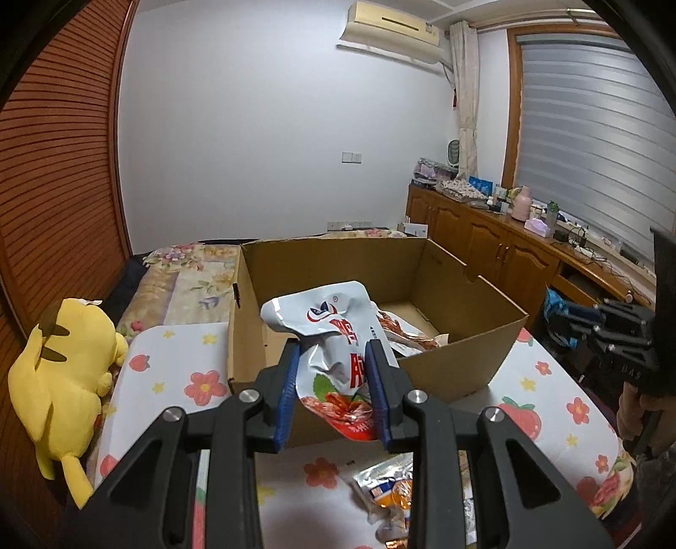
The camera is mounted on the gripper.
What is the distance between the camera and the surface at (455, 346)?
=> 19.8 cm.
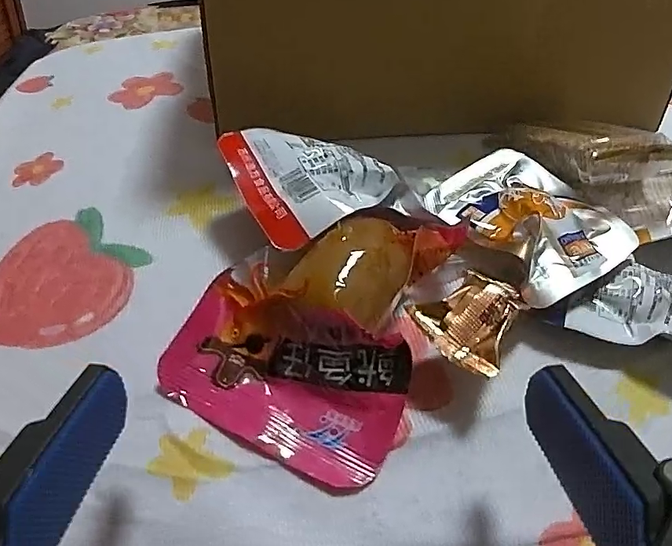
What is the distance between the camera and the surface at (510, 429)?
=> 14.8 cm.
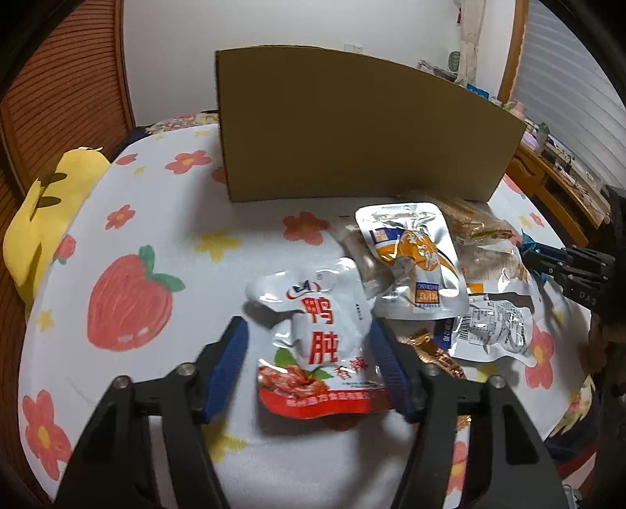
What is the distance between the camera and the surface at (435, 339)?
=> 12.4 cm.
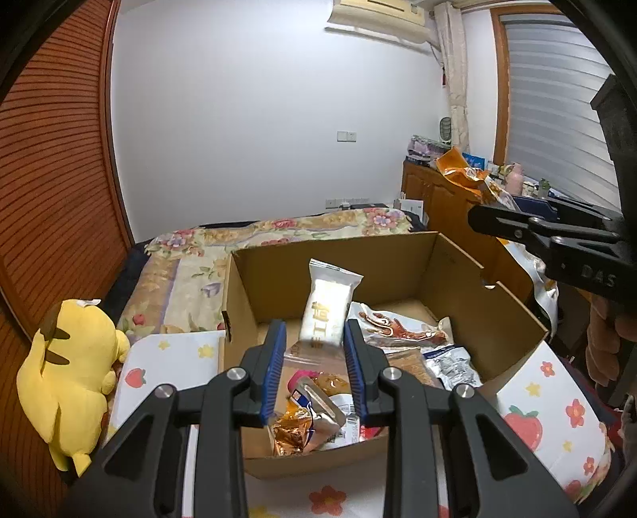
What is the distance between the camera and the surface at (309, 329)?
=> 11.6 cm.
